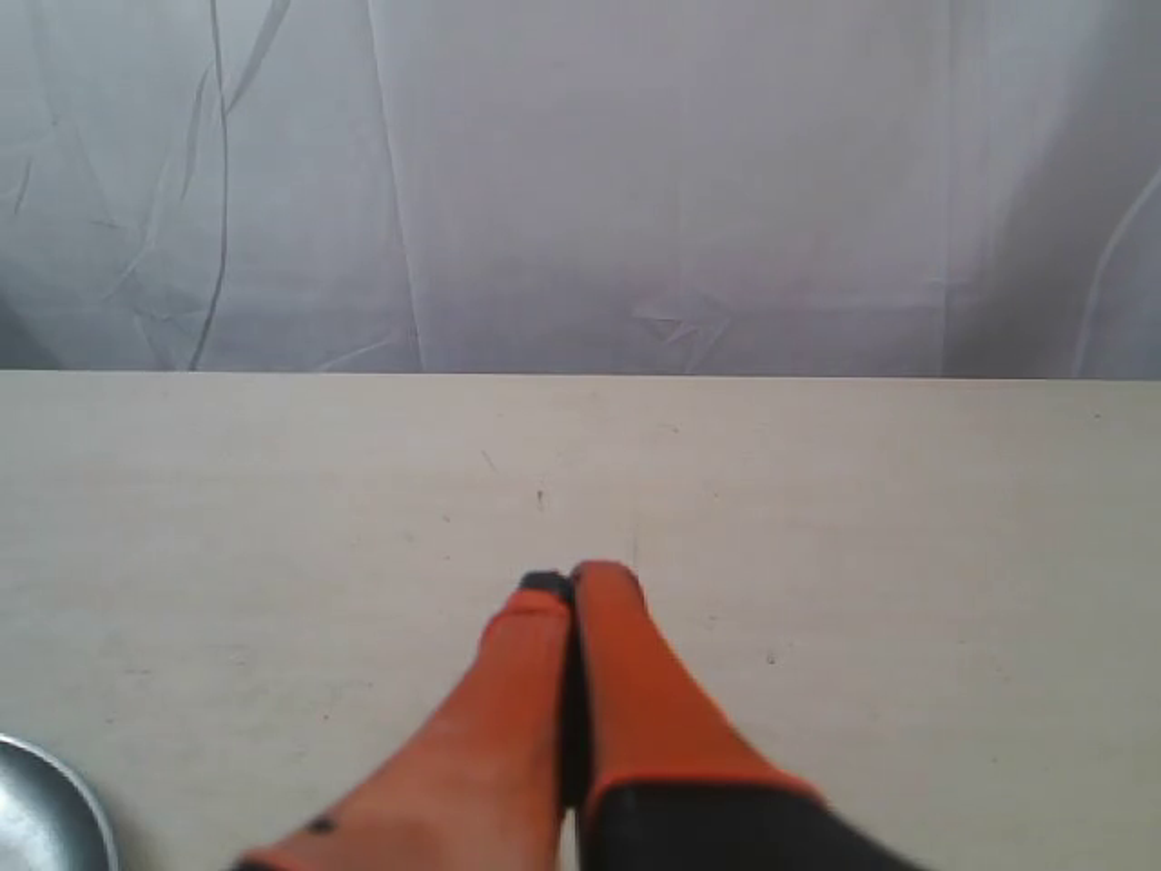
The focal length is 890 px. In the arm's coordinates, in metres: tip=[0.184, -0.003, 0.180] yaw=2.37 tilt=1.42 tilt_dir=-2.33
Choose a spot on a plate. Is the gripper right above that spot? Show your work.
Plate: pixel (46, 819)
Going straight down, the gripper lands: below the image
Error right in the image ≈ -0.210 m
Error up in the image ≈ 0.134 m
Image right, in the arm's axes = (cos(yaw), sin(yaw)) = (cos(2.37), sin(2.37)) = (-0.717, 0.697)
Image up, in the arm's axes = (-sin(yaw), cos(yaw)) = (-0.697, -0.717)
Move = error right × image right + error up × image up = -0.210 × (-0.717, 0.697) + 0.134 × (-0.697, -0.717) = (0.057, -0.242) m
New position = tip + move = (0.184, -0.003) + (0.057, -0.242) = (0.241, -0.245) m
Length of the move = √(0.057² + (-0.242)²) = 0.249 m
Lined up (within 0.02 m)? 0.249 ≥ 0.02, so no
